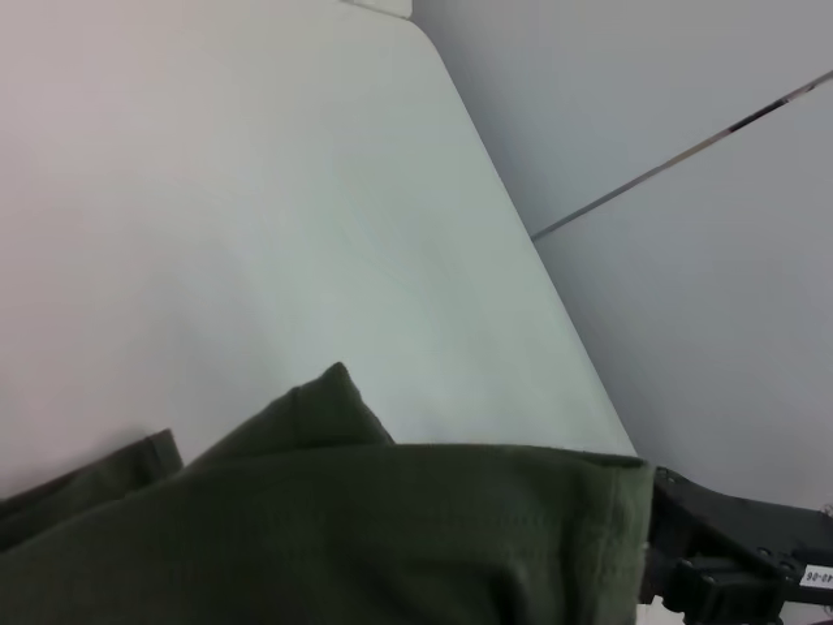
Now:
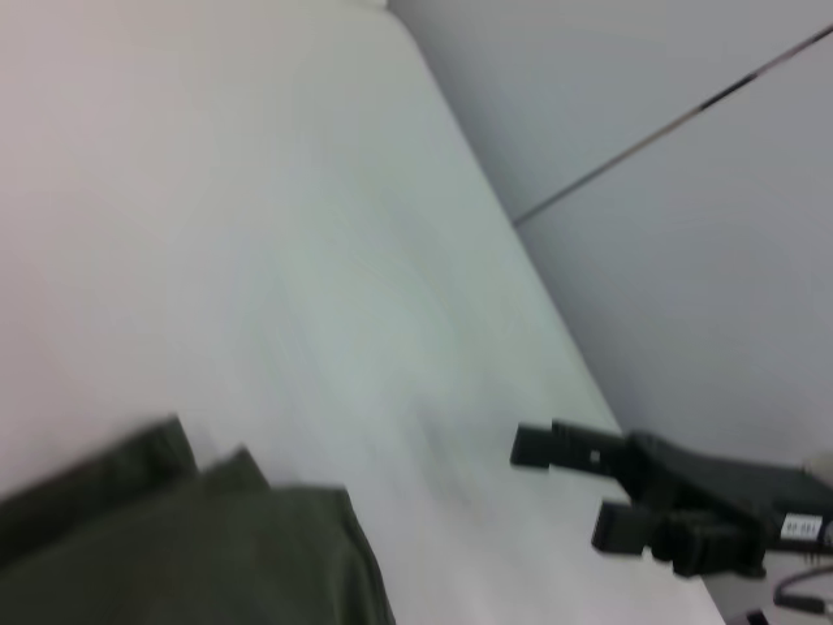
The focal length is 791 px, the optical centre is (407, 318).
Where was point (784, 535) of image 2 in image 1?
[803, 586]
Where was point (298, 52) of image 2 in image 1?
[319, 56]
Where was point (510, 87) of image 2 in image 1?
[535, 101]
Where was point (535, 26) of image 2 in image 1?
[563, 39]
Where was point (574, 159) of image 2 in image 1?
[597, 176]
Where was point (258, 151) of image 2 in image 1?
[271, 155]
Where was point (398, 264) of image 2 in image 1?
[411, 277]
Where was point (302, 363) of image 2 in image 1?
[304, 376]
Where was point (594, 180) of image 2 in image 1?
[616, 198]
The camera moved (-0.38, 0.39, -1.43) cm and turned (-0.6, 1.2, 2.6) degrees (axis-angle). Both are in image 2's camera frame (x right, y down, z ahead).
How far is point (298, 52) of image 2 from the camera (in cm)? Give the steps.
Same point in image 1: (319, 56)
Lens distortion: small
Corrected for the turn = (319, 56) rotated by (0.6, -1.2, -2.6) degrees = (290, 51)
Parallax in x = 290 - 298 = -8 px, too small to triangulate
Depth ≈ 52.8 cm
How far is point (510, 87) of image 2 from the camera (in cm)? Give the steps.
Same point in image 1: (535, 101)
Lens distortion: small
Corrected for the turn = (535, 101) rotated by (0.6, -1.2, -2.6) degrees = (508, 88)
Parallax in x = 508 - 510 = -2 px, too small to triangulate
Depth ≈ 68.9 cm
